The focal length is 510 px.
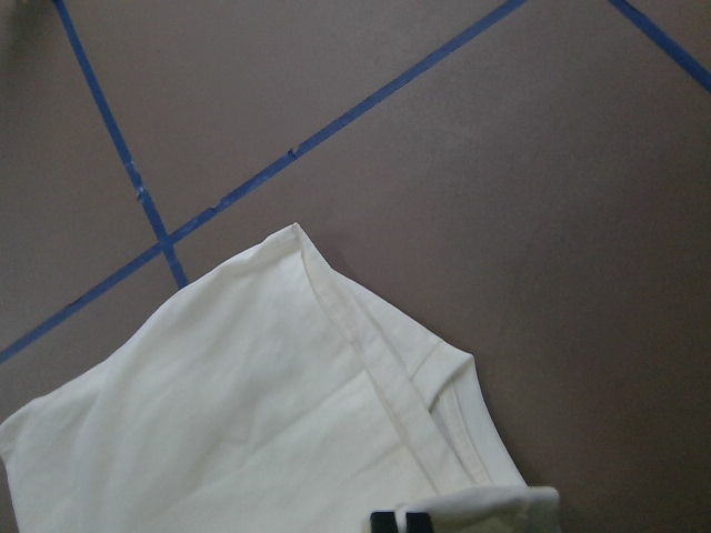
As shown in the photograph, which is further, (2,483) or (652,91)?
(2,483)

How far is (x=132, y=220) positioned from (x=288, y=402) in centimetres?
21.5

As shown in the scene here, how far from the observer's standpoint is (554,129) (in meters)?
0.36

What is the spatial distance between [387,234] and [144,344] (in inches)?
8.04

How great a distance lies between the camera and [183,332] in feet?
1.27

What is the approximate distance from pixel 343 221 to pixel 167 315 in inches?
6.10

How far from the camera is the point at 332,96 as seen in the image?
0.42 metres

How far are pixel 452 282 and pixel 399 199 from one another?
0.07 metres

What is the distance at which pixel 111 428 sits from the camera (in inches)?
14.96

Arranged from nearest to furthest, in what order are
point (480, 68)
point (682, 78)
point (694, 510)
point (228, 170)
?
point (694, 510), point (682, 78), point (480, 68), point (228, 170)

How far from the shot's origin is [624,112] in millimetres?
348

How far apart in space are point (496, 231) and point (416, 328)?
0.09 m

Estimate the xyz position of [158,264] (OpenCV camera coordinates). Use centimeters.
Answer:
(-16.1, 0.0, 41.7)

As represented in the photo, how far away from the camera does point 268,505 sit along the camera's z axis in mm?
333

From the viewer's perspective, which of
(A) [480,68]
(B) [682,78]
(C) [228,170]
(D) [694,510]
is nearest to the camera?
(D) [694,510]

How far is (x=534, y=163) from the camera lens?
0.35m

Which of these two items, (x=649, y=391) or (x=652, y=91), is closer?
(x=649, y=391)

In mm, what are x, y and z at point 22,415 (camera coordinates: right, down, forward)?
(-264, 120, 405)

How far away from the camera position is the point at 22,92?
0.53 meters

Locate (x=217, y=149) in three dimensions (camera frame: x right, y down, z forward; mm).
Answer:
(-119, -98, 437)

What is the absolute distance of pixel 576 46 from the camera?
37.2 centimetres

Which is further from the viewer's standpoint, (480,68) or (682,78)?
(480,68)

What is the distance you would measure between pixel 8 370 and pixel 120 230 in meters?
0.15
